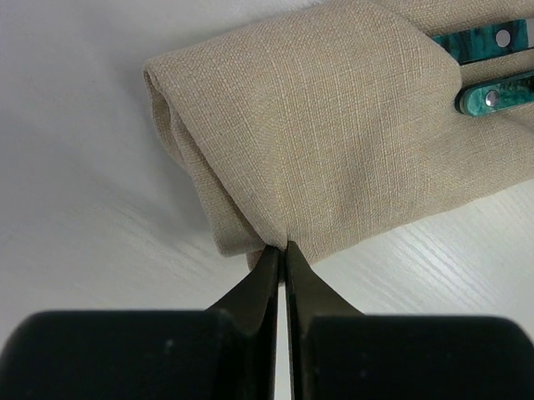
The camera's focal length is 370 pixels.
How much further along its pointing direction must the tool tip go to reach the level of the cloth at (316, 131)?
Options: 1.1 in | 0.6 in
1.1 in
Relative to where the hand is now, is the cloth left or right?
Options: left | right
right
